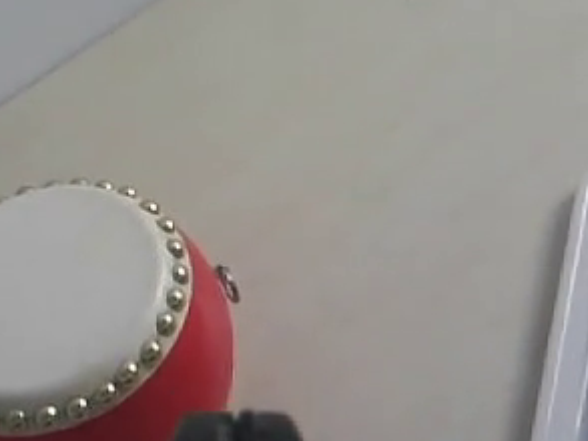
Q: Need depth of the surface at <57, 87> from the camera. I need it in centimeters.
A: It's about 64.8 centimeters away.
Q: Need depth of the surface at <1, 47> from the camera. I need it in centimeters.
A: I'd say 62.1 centimeters.
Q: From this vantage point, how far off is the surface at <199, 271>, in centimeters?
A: About 42.6 centimeters from the camera.
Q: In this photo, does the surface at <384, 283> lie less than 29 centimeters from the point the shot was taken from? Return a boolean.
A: false
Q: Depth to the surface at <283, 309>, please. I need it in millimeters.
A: The surface at <283, 309> sits about 512 millimeters away.
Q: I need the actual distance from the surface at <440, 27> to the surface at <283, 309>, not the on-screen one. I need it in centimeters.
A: Roughly 22.6 centimeters.
